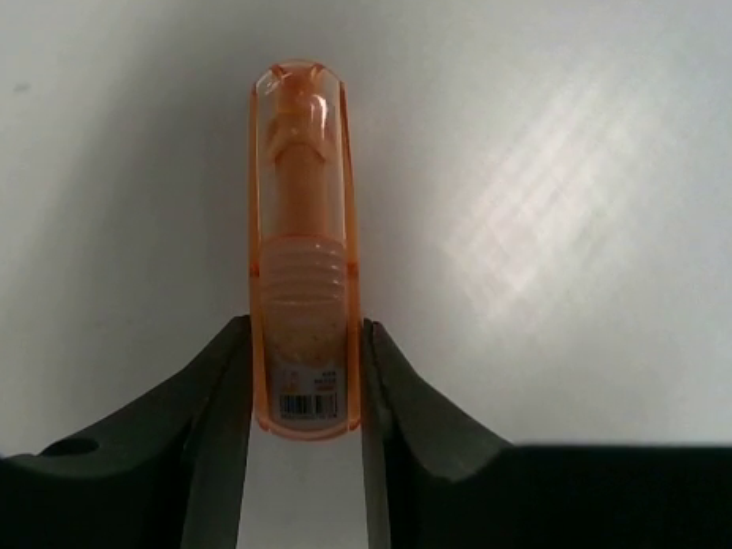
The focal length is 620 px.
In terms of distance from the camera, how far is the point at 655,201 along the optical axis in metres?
0.15

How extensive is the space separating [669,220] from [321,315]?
87 mm

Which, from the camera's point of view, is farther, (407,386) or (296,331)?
(296,331)

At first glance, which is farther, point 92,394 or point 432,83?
point 92,394

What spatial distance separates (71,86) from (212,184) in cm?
4.4

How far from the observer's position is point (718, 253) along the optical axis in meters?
0.15

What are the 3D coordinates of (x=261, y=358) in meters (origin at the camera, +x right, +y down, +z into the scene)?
(-0.023, 0.018, 0.136)

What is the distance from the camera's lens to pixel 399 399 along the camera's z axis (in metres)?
0.10

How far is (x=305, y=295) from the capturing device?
0.13m

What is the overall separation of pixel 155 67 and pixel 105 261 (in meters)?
0.05

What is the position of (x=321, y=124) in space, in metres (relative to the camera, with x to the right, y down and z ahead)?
(-0.010, -0.033, 0.134)

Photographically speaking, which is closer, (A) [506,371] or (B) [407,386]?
(B) [407,386]

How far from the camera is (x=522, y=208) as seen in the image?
153mm

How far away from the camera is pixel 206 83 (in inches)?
5.92

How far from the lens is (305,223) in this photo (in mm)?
133

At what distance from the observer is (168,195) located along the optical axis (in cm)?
15.6

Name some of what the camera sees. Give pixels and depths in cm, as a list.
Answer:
- orange marker (299, 276): 13.3 cm
